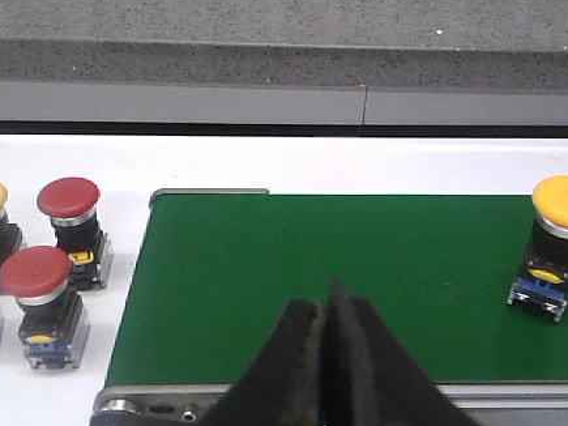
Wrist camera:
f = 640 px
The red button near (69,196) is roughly 3.7 cm across.
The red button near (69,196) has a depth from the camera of 41.6 cm.
